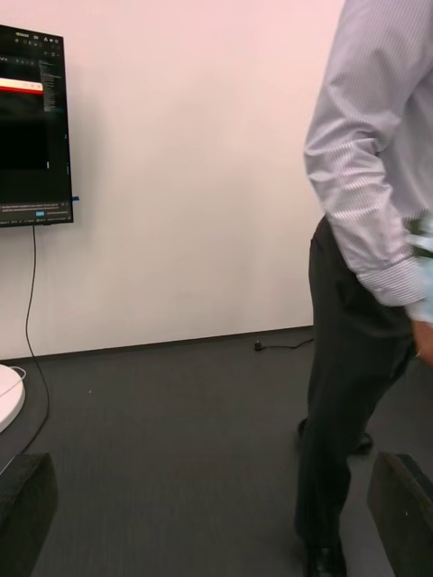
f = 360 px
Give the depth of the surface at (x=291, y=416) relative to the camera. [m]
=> 1.55
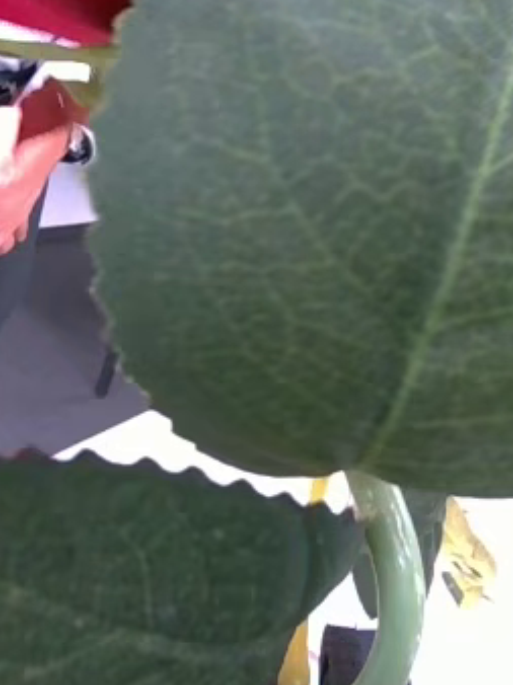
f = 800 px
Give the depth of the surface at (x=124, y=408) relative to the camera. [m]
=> 2.06
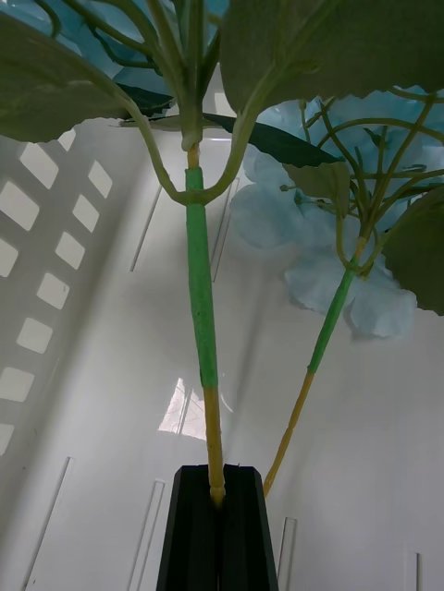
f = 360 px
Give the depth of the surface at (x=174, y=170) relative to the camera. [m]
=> 0.25
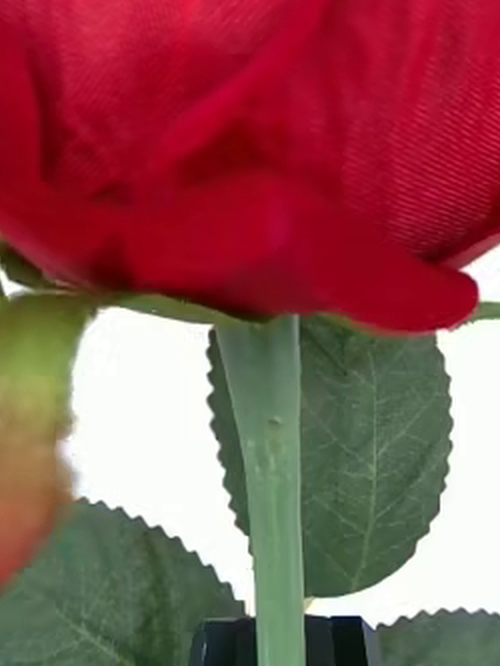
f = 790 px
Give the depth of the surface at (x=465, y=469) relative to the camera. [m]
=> 0.27
